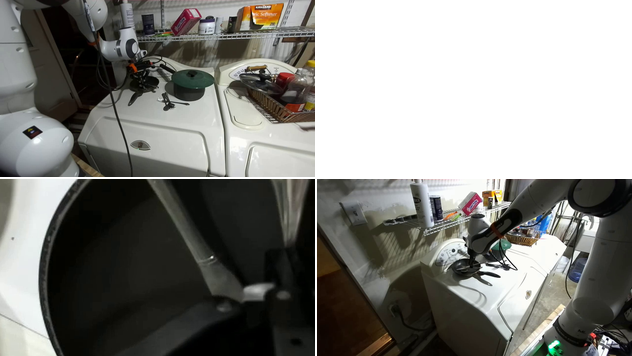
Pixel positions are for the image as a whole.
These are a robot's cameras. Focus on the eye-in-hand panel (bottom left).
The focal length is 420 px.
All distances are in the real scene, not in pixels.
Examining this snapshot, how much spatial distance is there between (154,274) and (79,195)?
0.215 feet

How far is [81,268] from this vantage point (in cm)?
21.9

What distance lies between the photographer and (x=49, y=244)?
19.6 cm

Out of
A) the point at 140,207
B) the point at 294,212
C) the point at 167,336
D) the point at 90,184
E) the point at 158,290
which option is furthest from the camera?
the point at 158,290

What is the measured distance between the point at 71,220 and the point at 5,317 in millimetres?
116

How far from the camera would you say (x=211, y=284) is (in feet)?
0.634

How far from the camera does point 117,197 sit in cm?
19.6

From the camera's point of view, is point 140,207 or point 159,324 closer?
point 140,207

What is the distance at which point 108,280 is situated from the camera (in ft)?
0.753

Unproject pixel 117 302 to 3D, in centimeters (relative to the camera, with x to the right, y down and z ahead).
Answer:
(-2.1, 1.8, 23.5)

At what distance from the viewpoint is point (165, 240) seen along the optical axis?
0.215 metres

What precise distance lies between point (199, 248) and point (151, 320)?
2.83 inches

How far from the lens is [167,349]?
10.4 cm

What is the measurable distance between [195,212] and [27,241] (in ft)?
0.335

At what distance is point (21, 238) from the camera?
0.814ft

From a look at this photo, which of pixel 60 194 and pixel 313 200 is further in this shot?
pixel 60 194

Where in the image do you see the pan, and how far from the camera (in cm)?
[120, 258], 22.4 cm

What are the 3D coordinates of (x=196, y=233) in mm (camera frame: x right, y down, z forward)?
(17, -14, 178)
